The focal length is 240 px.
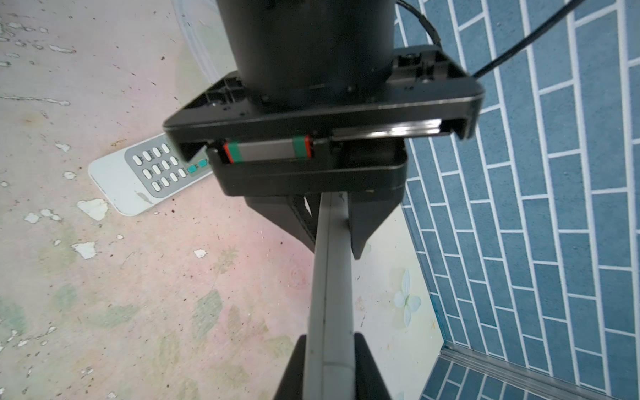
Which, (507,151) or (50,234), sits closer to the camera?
(50,234)

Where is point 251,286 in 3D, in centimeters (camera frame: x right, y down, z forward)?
(-8.9, 10.8, 31.5)

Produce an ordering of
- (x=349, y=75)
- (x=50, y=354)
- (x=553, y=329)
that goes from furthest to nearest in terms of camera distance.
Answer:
1. (x=553, y=329)
2. (x=50, y=354)
3. (x=349, y=75)

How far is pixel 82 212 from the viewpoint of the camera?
0.735 ft

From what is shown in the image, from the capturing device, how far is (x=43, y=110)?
217mm

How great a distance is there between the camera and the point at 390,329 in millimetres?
495

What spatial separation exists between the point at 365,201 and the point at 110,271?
26.4cm

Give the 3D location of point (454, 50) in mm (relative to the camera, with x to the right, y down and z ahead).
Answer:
(222, -230, 398)

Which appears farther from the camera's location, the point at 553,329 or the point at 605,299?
the point at 553,329

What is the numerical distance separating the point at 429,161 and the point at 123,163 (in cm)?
49.7

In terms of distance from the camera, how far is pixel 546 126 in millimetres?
352

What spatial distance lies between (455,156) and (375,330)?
355 mm

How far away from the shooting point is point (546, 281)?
0.433 m

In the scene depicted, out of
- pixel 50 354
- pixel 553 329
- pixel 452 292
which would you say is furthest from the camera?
pixel 452 292

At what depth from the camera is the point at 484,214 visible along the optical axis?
46.5 cm

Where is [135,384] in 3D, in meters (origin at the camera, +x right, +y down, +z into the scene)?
(-0.180, 0.169, 0.233)

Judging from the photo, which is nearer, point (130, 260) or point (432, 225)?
point (130, 260)

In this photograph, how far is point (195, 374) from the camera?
0.265 meters

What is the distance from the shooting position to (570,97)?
32.5 cm

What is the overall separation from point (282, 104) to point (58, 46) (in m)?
0.283

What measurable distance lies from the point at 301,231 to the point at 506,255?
0.524 m

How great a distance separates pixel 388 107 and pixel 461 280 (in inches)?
24.50

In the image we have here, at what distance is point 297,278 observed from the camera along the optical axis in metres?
0.360
